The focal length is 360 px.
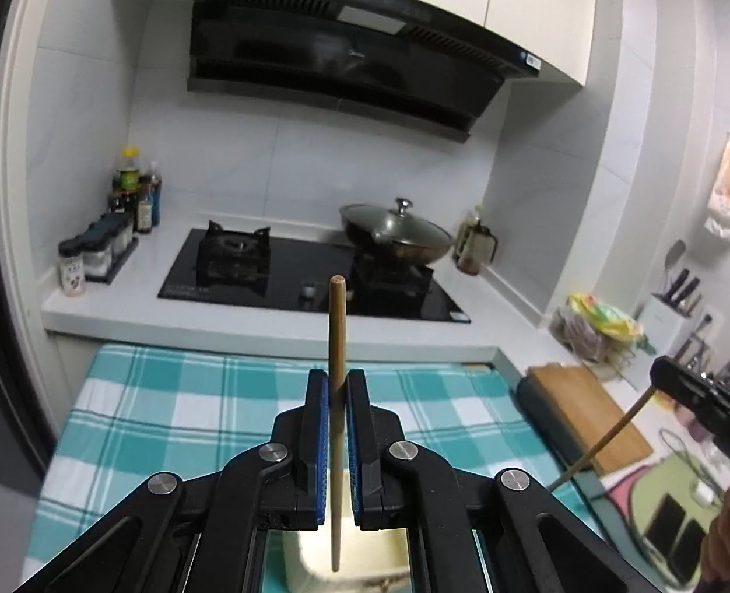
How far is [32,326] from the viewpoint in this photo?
467 millimetres

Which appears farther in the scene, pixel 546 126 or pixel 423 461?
pixel 546 126

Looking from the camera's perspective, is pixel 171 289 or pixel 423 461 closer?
pixel 423 461

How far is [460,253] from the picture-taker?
1.290 m

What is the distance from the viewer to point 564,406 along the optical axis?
62.9cm

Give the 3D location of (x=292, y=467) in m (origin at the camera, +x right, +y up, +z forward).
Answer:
(-0.016, -0.040, 0.076)

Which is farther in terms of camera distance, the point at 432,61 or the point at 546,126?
the point at 546,126

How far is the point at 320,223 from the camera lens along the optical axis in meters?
1.190

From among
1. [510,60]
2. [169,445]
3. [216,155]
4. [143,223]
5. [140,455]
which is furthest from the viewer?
[216,155]

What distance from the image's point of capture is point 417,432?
0.606m

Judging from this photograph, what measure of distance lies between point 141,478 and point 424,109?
1131 millimetres

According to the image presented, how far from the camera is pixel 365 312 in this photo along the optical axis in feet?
2.703

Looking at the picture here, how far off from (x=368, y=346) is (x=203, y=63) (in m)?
0.847

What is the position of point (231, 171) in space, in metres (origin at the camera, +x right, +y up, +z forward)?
(-0.414, 0.392, 1.025)

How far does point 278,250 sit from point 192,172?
0.385 m

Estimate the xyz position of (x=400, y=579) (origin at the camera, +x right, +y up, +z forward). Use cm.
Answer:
(4.4, -28.4, 27.9)

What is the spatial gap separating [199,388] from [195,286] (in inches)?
10.30

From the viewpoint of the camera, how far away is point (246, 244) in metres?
0.878

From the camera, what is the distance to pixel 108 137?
715 mm

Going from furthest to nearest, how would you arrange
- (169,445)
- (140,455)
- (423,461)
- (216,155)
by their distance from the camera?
(216,155) > (169,445) > (140,455) > (423,461)

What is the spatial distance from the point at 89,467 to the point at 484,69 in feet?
4.109

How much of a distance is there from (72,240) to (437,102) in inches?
39.90

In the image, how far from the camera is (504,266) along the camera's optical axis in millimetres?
1169
